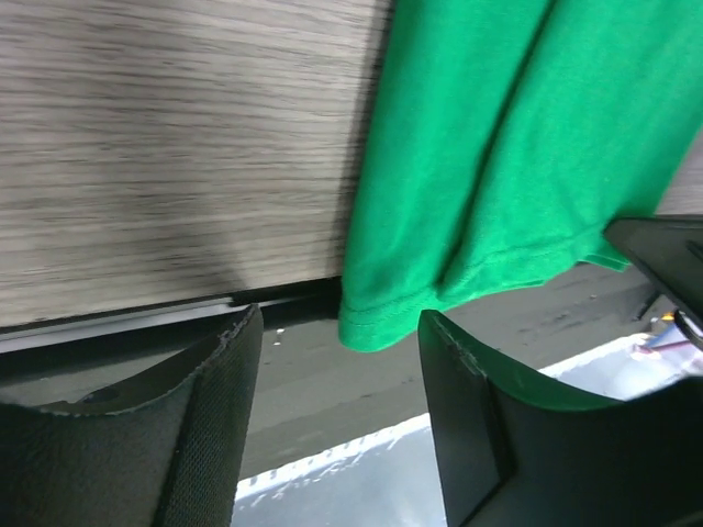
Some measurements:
[INFO] pixel (472, 102) vs pixel (178, 107) closest: Pixel (178, 107).
[INFO] pixel (361, 110) depth value: 12.1 cm.
[INFO] lens-to-pixel (611, 141) distance: 18.3 cm.
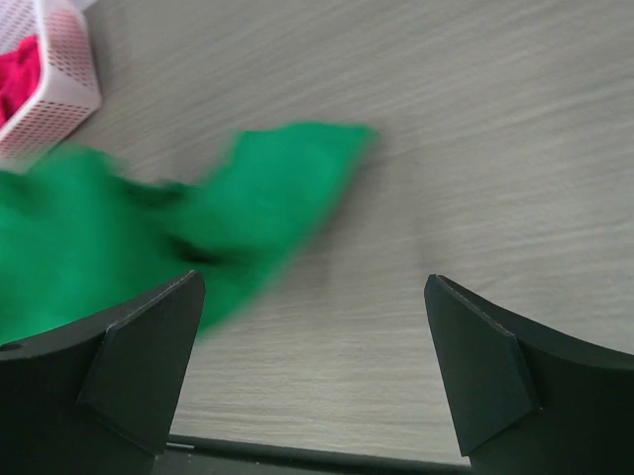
[INFO] pixel (167, 269) vs pixel (286, 412) closest: Pixel (167, 269).
[INFO] pixel (595, 252) depth value: 29.1 cm.
[INFO] lens-to-pixel (452, 98) distance: 35.2 cm.
